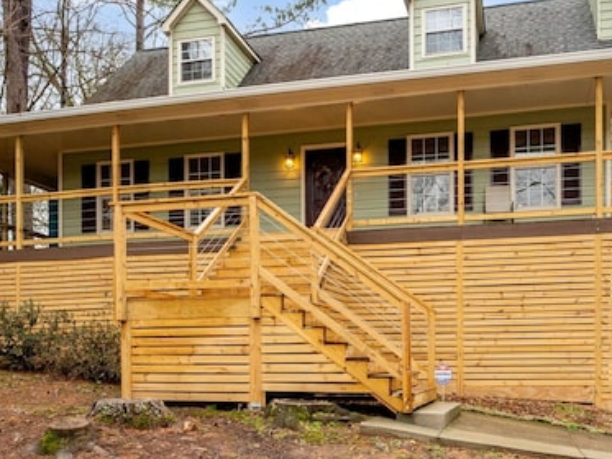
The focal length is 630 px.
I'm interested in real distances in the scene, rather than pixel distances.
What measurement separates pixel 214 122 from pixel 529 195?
5467mm

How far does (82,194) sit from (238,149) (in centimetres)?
289

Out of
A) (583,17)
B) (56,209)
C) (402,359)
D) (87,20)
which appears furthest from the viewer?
(87,20)

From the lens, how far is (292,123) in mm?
10997

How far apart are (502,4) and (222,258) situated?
26.6 feet

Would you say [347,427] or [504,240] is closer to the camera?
[347,427]

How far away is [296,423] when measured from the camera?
623 cm

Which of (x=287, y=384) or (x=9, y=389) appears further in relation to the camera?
(x=9, y=389)

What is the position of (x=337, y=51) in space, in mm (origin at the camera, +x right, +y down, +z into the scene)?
(645, -3607, 12722)

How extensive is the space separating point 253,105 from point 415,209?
324cm

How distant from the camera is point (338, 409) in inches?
261

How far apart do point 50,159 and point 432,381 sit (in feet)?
32.8

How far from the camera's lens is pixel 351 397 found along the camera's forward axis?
23.1 feet

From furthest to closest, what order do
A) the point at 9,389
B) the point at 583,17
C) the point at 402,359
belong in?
1. the point at 583,17
2. the point at 9,389
3. the point at 402,359

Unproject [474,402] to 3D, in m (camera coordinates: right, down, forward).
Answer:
(2.16, 2.20, 7.92)

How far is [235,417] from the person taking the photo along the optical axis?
6469 mm

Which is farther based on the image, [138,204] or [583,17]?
[583,17]

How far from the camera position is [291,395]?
7.07m

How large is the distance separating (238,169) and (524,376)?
6391 mm

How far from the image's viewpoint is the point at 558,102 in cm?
988

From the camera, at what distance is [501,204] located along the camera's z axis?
10124 millimetres

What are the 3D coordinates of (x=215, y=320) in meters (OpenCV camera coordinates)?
(-0.96, 0.98, 6.90)

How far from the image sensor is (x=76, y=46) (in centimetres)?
1928
